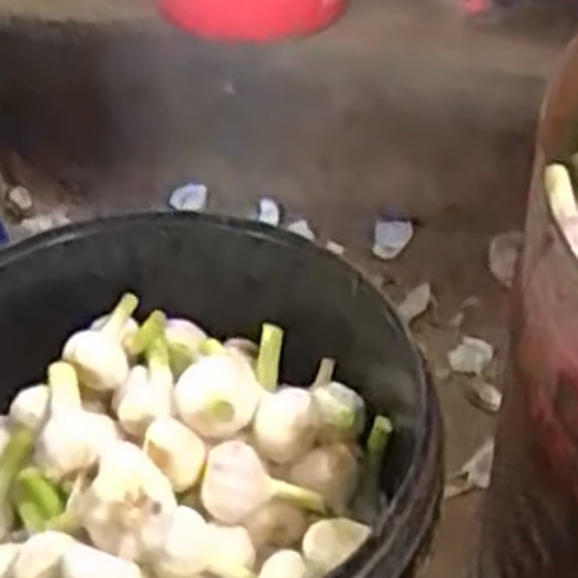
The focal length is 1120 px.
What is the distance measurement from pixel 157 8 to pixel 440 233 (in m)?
0.417

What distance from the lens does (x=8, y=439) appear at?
0.796 metres

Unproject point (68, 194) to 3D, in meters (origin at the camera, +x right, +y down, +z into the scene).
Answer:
(-0.280, -0.119, 1.395)

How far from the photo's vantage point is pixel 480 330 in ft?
3.964

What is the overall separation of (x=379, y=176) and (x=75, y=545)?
684mm

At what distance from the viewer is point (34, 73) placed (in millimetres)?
1288

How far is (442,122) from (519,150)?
0.085 meters

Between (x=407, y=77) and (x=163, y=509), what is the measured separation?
0.642 metres

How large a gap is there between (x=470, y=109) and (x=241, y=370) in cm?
49.2

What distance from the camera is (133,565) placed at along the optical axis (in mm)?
660

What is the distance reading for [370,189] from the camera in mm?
1280

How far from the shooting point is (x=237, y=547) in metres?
0.727

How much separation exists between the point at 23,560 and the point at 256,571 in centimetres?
14.8

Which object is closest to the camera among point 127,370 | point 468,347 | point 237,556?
point 237,556

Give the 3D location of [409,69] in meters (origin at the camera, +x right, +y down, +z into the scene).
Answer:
(0.125, -0.228, 1.168)

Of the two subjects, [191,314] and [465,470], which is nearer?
[191,314]

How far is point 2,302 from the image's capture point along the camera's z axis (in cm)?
84.9

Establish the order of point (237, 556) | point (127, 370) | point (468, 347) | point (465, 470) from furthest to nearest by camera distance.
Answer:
point (468, 347) → point (465, 470) → point (127, 370) → point (237, 556)

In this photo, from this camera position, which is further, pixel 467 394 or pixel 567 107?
pixel 467 394

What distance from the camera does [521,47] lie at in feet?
3.829

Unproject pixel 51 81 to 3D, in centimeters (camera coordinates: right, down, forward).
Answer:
(-27.7, -24.2, 127.6)

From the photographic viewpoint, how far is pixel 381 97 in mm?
1212

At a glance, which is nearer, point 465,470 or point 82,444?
point 82,444
